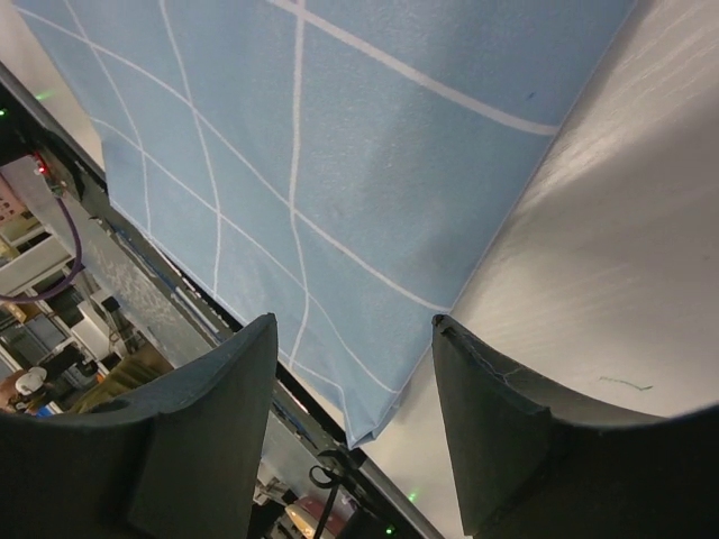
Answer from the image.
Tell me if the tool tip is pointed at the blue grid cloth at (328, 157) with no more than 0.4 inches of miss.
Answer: No.
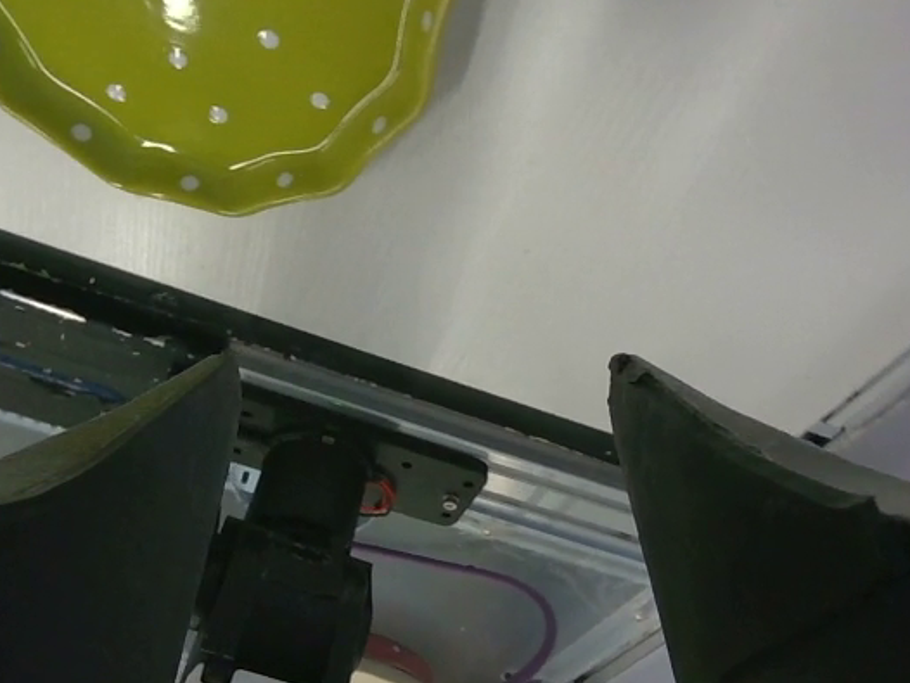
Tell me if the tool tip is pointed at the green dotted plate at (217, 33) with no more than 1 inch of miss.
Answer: No.
